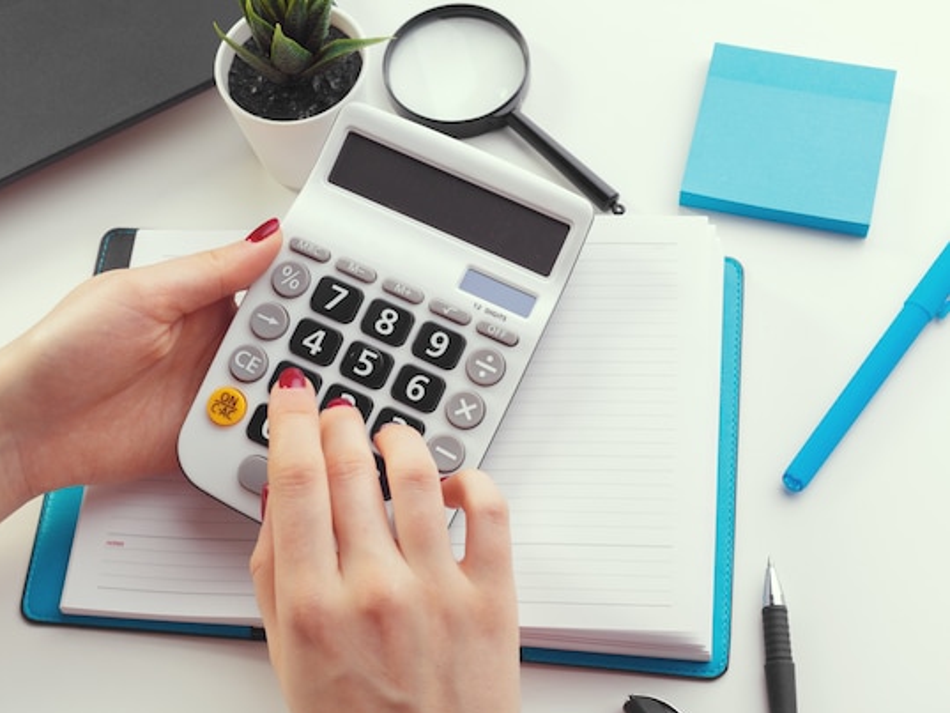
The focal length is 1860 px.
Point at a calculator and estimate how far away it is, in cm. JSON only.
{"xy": [390, 301], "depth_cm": 69.6}
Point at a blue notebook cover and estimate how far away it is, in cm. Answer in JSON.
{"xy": [727, 464], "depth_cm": 70.1}
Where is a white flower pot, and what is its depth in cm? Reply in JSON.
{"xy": [287, 135], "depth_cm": 72.6}
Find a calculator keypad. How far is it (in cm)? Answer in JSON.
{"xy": [365, 356], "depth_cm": 68.8}
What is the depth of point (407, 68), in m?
0.779
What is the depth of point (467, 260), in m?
0.700
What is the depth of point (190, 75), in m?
0.769
